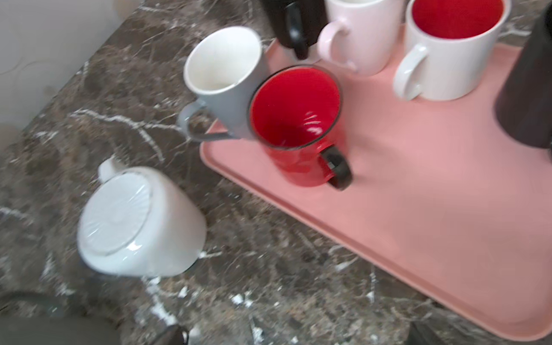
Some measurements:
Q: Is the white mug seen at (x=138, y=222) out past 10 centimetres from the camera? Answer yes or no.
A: yes
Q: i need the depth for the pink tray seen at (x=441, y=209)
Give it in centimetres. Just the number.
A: 26.2
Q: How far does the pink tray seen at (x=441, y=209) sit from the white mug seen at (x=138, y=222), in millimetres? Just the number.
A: 274
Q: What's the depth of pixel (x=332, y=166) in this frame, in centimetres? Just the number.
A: 23.0
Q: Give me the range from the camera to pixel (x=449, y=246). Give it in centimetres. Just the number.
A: 24.8
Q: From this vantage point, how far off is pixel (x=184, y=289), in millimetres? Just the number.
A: 311
